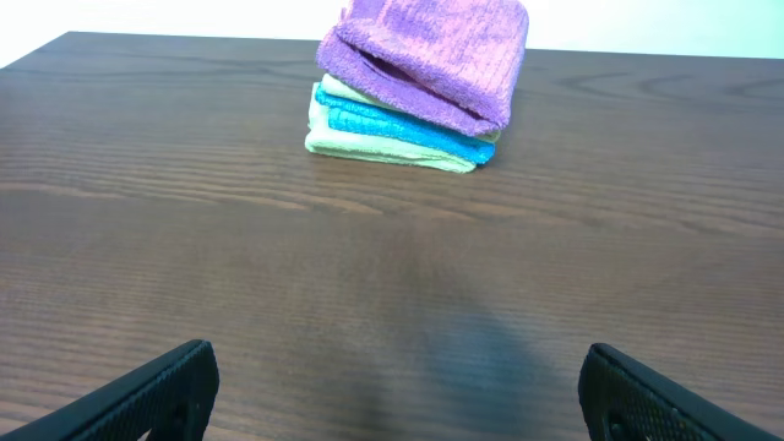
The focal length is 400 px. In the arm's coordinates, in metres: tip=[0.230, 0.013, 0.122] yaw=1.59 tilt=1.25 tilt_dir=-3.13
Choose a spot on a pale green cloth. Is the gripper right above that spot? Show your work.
Pale green cloth: pixel (327, 141)
Spot straight below the gripper: below the picture
Error right in the picture ≈ -0.058 m
Error up in the picture ≈ 0.252 m
Picture right, in the arm's axes = (cos(yaw), sin(yaw)) = (cos(1.59), sin(1.59)) = (-0.019, 1.000)
Picture up, in the arm's axes = (-sin(yaw), cos(yaw)) = (-1.000, -0.019)
Move = error right × picture right + error up × picture up = -0.058 × (-0.019, 1.000) + 0.252 × (-1.000, -0.019) = (-0.251, -0.063) m
Target = tip + move = (0.230, 0.013) + (-0.251, -0.063) = (-0.021, -0.050) m
Distance to move = √((-0.251)² + (-0.063)²) = 0.259 m
Lined up (within 0.02 m)? 0.259 ≥ 0.02, so no
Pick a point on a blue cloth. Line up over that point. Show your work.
Blue cloth: pixel (360, 118)
Spot straight below the gripper: below the picture
Error right in the picture ≈ -0.028 m
Error up in the picture ≈ 0.256 m
Picture right, in the arm's axes = (cos(yaw), sin(yaw)) = (cos(1.59), sin(1.59)) = (-0.019, 1.000)
Picture up, in the arm's axes = (-sin(yaw), cos(yaw)) = (-1.000, -0.019)
Move = error right × picture right + error up × picture up = -0.028 × (-0.019, 1.000) + 0.256 × (-1.000, -0.019) = (-0.255, -0.033) m
Target = tip + move = (0.230, 0.013) + (-0.255, -0.033) = (-0.025, -0.020) m
Distance to move = √((-0.255)² + (-0.033)²) = 0.257 m
Lined up before the move (within 0.02 m)? 0.257 ≥ 0.02, so no
